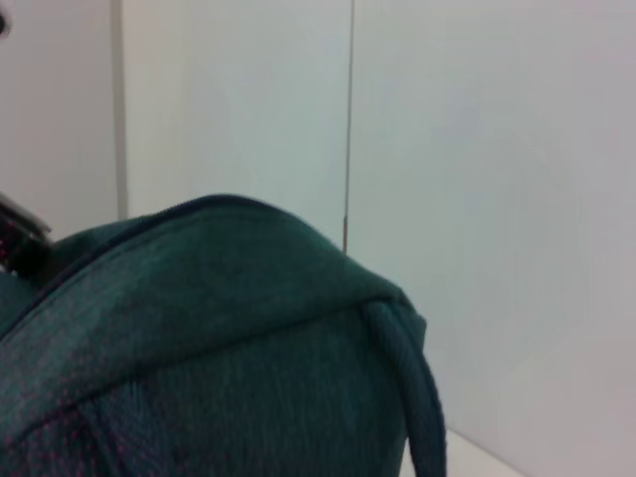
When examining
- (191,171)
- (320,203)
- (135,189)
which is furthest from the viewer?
(135,189)

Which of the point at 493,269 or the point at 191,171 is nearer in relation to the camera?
the point at 493,269

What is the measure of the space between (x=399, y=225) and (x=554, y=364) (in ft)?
0.51

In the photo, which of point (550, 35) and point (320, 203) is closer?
point (550, 35)

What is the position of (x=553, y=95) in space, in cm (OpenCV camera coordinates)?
(13.3, -8.4, 35.3)

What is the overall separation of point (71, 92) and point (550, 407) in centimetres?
109.8

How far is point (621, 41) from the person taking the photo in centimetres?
31.7

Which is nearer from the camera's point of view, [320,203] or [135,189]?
[320,203]

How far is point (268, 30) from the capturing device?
0.60 meters

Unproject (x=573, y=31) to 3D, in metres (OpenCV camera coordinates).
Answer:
(0.138, -0.116, 0.338)

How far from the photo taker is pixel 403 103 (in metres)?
0.46

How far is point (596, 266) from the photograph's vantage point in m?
0.35

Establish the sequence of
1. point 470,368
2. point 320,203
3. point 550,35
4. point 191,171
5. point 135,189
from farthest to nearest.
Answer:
point 135,189 → point 191,171 → point 320,203 → point 470,368 → point 550,35

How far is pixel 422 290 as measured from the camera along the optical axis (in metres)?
0.47

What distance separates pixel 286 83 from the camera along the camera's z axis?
0.59 metres

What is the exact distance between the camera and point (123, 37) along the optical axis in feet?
3.32

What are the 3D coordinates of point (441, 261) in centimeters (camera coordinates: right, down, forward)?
(8.7, 1.6, 44.7)

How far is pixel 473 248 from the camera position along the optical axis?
1.377ft

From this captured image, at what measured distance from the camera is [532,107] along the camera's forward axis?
0.37 m

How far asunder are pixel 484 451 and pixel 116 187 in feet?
3.39

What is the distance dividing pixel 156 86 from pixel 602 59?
2.333ft

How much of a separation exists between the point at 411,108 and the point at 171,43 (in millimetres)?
496

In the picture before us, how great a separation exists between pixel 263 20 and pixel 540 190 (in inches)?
14.23
